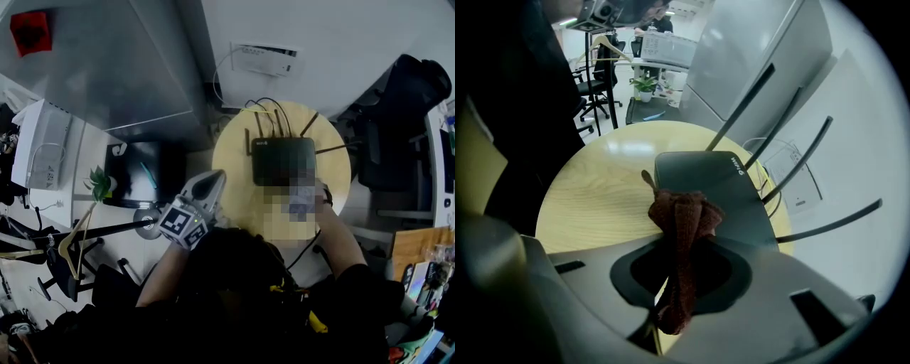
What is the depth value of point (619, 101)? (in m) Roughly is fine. 1.24 metres
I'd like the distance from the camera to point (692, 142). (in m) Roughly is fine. 0.27 metres
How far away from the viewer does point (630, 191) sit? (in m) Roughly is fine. 0.17 metres
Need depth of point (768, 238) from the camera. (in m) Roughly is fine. 0.15 metres
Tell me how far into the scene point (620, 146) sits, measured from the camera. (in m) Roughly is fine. 0.20 metres
